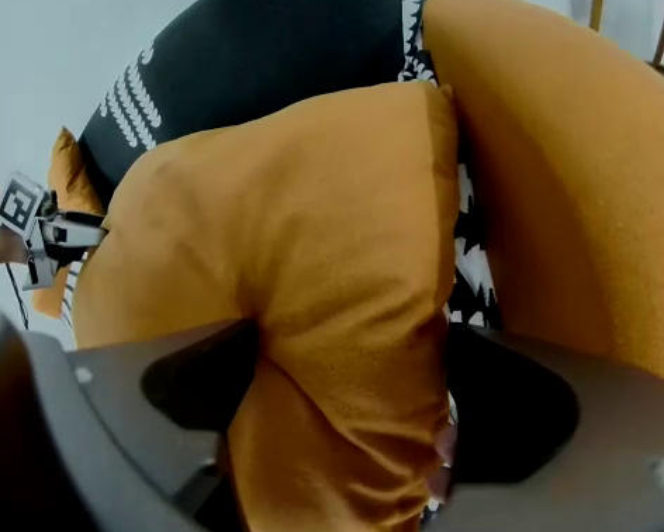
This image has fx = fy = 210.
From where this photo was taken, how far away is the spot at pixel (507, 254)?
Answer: 10.7 cm.
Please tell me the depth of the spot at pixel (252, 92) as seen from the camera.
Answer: 26.5 cm.
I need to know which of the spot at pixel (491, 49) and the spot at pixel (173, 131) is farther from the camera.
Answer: The spot at pixel (173, 131).
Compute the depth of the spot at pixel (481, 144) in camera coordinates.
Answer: 10.5 cm.
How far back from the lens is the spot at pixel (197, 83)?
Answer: 25.6 cm.
